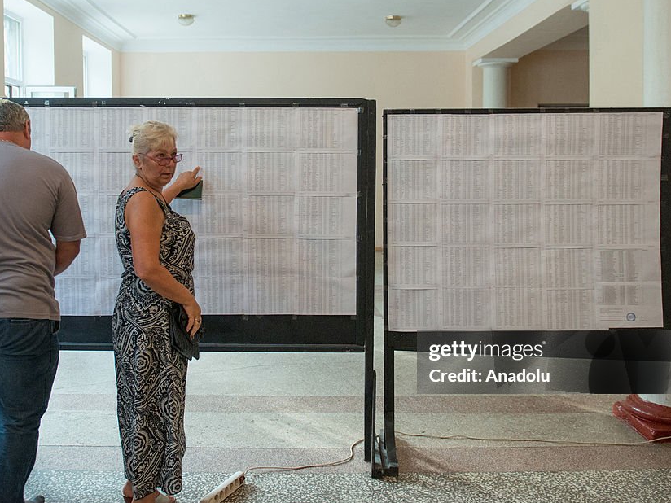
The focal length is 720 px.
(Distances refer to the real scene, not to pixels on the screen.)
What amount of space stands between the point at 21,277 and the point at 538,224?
6.33 feet

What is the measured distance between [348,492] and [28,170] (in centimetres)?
161

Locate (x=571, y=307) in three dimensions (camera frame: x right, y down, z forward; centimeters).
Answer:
(95, 23, 289)

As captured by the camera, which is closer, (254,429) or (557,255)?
(557,255)

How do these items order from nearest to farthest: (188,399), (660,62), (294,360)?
(660,62) → (188,399) → (294,360)

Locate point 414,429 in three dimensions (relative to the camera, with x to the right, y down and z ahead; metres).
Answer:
(0.38, 0.86, 3.45)

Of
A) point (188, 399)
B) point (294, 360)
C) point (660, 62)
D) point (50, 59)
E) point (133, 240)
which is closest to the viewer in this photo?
point (133, 240)

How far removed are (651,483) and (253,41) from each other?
9403 millimetres

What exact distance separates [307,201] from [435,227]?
0.53m

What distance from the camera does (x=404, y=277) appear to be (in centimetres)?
291

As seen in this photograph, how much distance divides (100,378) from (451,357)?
2452 mm

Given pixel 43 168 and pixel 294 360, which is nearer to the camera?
pixel 43 168

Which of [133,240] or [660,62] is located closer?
[133,240]

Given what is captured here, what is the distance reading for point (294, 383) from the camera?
14.3 feet

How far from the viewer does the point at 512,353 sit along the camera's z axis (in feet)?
9.65

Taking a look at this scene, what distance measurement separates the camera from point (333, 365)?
15.9ft

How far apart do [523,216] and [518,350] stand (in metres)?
0.55

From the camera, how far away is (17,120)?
231cm

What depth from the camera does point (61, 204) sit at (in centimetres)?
232

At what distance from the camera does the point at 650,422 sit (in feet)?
10.9

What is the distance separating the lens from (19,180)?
2.22 metres

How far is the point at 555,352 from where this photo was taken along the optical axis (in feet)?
9.56

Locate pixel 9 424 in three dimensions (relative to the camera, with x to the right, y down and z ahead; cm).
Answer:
(-104, 55, 228)
